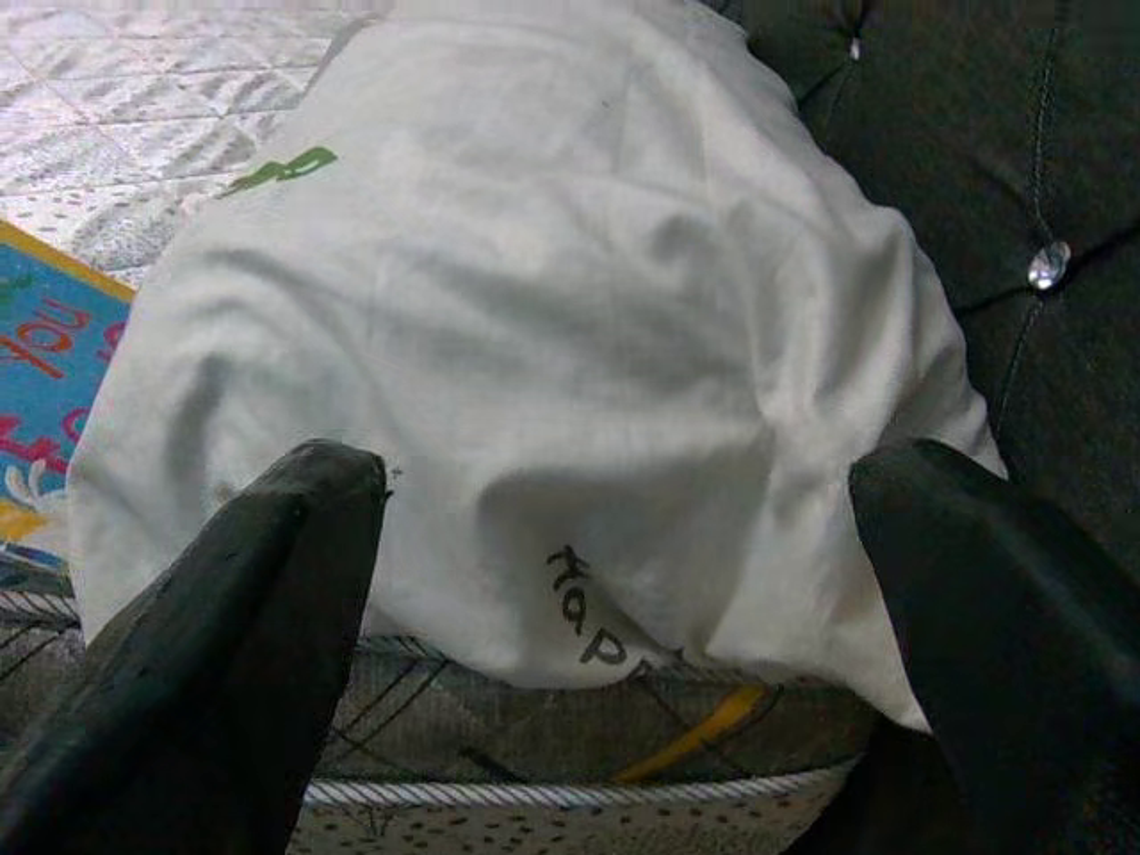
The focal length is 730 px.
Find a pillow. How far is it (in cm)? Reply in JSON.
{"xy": [533, 319], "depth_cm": 22.7}
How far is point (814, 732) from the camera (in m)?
0.313
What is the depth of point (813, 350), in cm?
22.4
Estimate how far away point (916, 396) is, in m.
0.227
